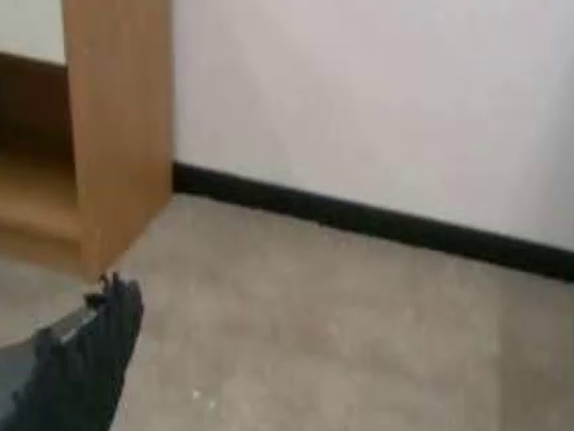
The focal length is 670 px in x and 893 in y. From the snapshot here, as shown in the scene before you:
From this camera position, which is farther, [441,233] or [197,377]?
[441,233]

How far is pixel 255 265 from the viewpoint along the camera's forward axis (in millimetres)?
1221

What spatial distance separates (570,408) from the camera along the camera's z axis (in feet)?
3.134

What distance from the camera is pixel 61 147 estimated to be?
1386 millimetres

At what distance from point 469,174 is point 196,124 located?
21.61 inches

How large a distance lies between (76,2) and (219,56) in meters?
0.336

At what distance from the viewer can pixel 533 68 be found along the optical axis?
1.148 meters

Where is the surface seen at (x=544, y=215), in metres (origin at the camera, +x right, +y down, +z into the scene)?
(0.490, -0.001, 1.218)

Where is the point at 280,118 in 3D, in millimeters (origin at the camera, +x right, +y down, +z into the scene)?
(-7, -139, 1324)

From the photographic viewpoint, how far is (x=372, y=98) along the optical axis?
1.256 m

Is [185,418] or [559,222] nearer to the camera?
[185,418]

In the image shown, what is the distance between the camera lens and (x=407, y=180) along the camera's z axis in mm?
1279

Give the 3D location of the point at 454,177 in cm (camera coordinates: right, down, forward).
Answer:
(32.3, -5.4, 124.9)

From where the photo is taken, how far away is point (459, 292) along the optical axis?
46.94 inches

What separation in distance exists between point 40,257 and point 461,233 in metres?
0.765

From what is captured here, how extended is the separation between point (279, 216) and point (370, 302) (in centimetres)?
29.5

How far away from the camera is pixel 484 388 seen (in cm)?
98.6

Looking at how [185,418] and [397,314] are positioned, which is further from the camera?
[397,314]

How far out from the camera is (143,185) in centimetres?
128.7

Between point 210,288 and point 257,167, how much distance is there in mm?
278

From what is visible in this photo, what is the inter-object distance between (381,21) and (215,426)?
24.71 inches
